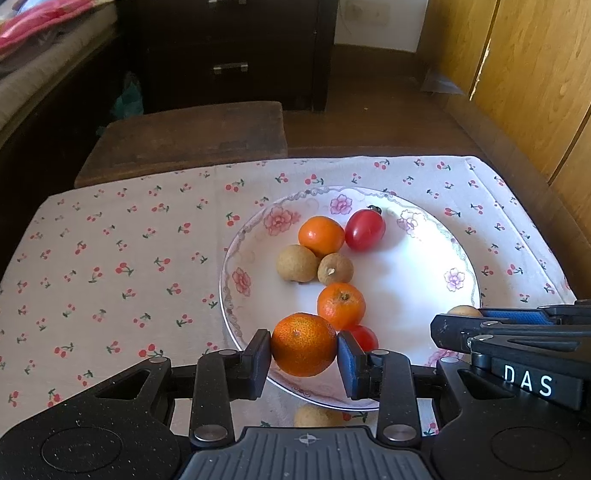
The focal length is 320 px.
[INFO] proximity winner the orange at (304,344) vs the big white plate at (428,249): orange
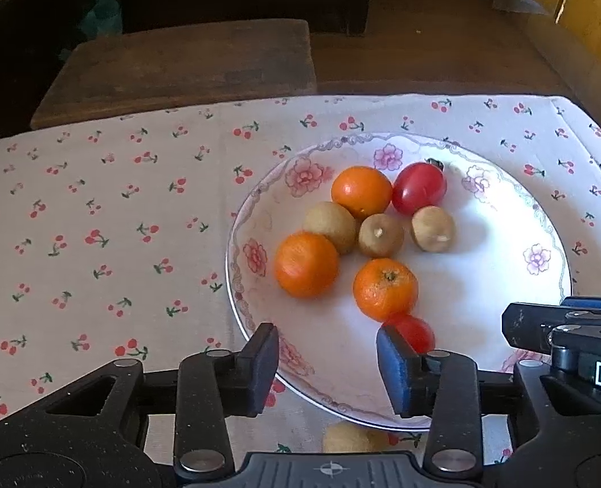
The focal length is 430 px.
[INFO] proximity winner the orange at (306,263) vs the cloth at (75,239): orange
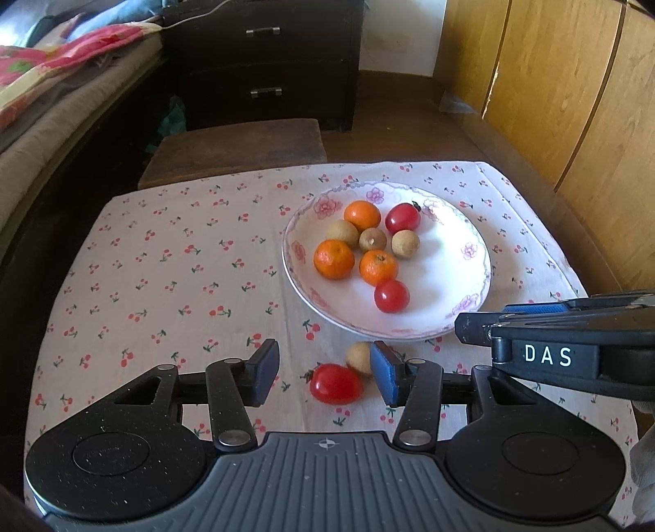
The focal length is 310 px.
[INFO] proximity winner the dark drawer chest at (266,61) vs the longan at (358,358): longan
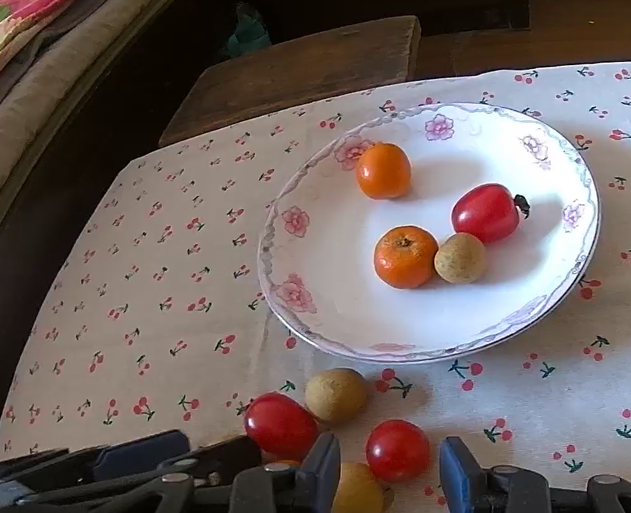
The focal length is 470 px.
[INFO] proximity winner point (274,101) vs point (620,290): point (620,290)
